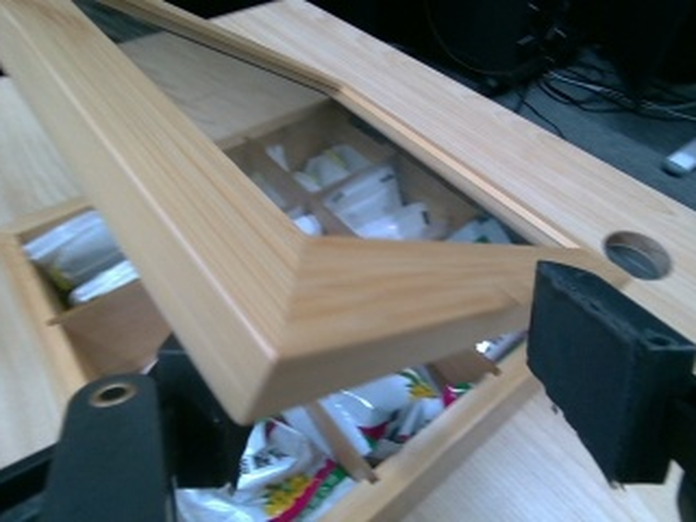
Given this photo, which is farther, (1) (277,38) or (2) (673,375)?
(1) (277,38)

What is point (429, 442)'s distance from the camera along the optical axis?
0.592 ft

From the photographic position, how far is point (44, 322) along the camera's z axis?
0.21 meters

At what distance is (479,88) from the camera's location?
1716 millimetres

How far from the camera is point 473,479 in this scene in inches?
9.54

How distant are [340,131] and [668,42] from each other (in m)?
1.51

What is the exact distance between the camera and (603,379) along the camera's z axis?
73mm

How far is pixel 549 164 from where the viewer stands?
0.42 meters

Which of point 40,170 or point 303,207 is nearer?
point 303,207

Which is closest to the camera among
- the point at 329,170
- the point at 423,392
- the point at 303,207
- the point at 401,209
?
the point at 423,392

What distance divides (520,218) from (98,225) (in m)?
0.23

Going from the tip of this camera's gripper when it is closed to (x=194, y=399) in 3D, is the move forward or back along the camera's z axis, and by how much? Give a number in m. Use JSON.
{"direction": "back", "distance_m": 0.041}

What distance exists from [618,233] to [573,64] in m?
1.89

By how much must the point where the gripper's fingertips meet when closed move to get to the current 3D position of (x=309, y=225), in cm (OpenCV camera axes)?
(-3.3, -2.7, 15.9)

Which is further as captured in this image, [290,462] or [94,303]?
[94,303]

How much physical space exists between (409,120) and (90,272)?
315 mm

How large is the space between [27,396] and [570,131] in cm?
173.5

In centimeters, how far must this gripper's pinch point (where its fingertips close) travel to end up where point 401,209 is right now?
19.5

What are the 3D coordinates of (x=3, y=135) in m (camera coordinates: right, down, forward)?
(-0.309, -0.112, 0.429)

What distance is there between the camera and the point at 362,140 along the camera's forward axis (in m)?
0.32

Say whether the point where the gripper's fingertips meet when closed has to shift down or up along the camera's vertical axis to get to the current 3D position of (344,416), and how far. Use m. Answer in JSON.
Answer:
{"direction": "down", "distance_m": 0.056}

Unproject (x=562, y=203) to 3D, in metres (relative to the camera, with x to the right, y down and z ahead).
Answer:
(0.177, -0.048, 0.386)

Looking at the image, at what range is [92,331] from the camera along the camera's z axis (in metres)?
0.23

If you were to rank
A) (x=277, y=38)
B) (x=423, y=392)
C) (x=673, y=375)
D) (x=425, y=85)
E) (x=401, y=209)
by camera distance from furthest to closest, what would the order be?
(x=277, y=38) → (x=425, y=85) → (x=401, y=209) → (x=423, y=392) → (x=673, y=375)

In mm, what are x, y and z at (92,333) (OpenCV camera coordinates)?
(-122, 35, 228)

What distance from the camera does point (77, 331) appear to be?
0.730 feet

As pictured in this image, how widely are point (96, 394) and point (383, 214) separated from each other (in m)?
0.24
